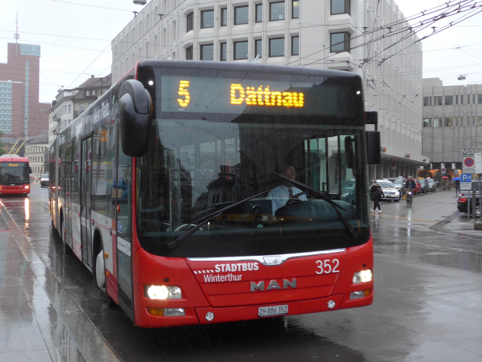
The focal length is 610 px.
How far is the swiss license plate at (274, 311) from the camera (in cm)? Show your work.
Opposite edges: (257, 312), (288, 309)
Actual size ≈ 28.7 cm
Apparent size = √((288 − 257)² + (312 − 309)²) = 31 px
Depth = focal length × actual size ÷ apparent size = 610 × 28.7 ÷ 31 = 564.7 cm
